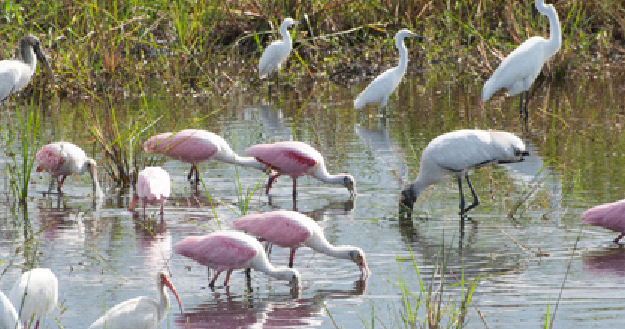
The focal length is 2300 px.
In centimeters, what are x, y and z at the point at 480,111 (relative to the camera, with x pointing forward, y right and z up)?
(2444, 179, 56)

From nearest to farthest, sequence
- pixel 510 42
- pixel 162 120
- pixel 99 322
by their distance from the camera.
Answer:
1. pixel 99 322
2. pixel 162 120
3. pixel 510 42

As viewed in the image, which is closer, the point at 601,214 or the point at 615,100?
the point at 601,214

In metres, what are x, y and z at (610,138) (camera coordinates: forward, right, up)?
(20.79, 2.70, 0.24)

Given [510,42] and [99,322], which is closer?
[99,322]

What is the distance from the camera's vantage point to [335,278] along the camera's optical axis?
12.9 m

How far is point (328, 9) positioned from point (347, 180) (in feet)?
44.1

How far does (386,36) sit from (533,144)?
10344 millimetres

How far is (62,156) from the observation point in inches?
671

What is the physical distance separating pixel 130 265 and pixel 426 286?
1.98 m

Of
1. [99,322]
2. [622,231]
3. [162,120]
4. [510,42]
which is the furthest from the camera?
[510,42]

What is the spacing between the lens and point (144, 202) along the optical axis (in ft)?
51.5

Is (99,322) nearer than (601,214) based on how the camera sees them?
Yes

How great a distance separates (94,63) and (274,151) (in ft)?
30.5

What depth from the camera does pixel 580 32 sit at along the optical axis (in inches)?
1118

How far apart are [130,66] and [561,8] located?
613 centimetres

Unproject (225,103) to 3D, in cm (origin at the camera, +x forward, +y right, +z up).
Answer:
(2614, -100, 69)

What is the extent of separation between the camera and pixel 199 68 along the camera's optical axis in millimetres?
27564

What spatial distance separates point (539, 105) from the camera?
25.2 meters

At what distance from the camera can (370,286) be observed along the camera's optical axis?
40.9 feet

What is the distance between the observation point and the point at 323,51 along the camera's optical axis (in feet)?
102

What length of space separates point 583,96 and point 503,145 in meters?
9.66

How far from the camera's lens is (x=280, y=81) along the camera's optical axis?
29.0 meters
